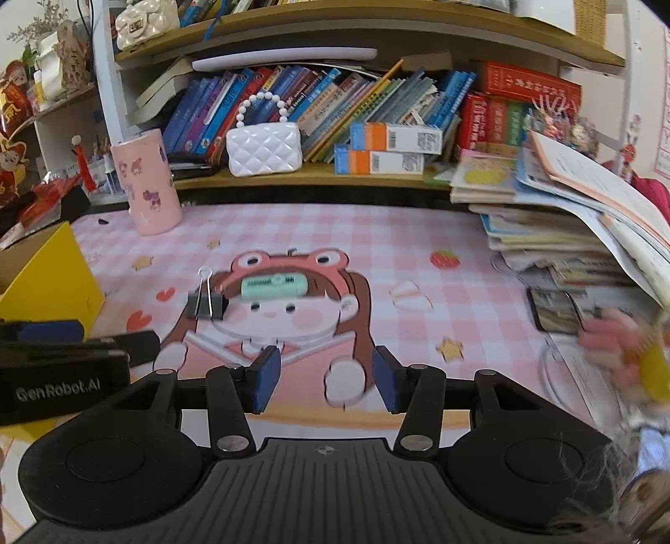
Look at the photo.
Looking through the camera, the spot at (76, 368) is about 9.1 cm away.
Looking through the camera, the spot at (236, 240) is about 41.8 cm away.
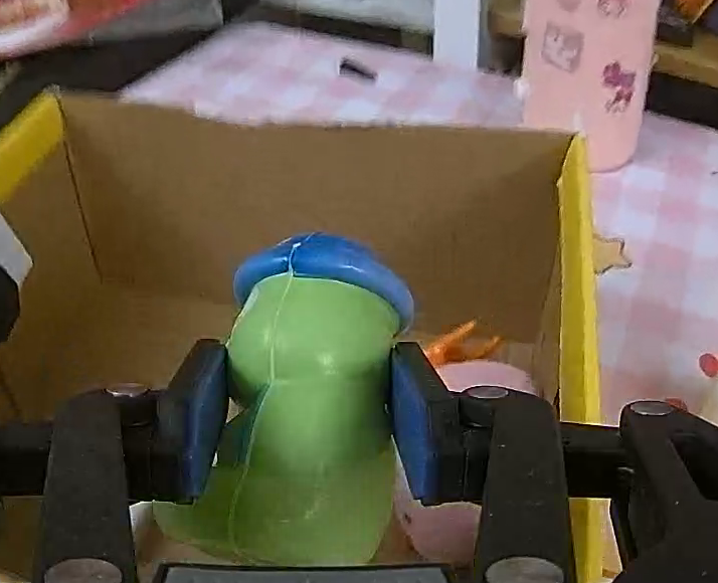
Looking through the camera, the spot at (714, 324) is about 36.5 cm away.
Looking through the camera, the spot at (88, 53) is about 54.0 cm away.
